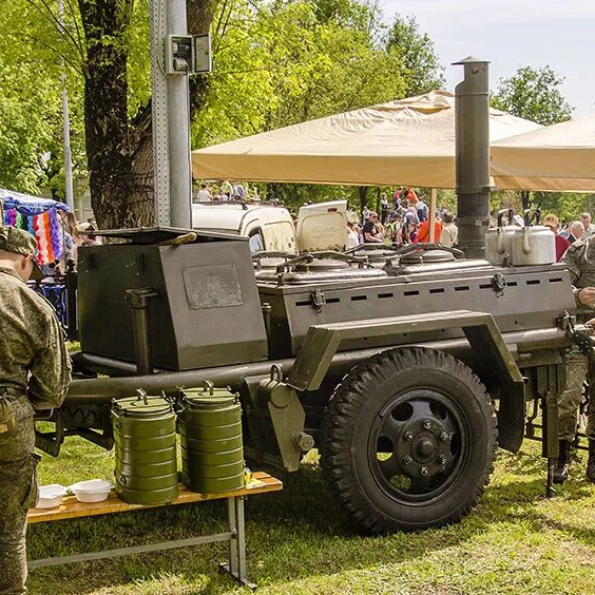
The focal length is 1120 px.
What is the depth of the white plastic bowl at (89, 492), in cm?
548.0
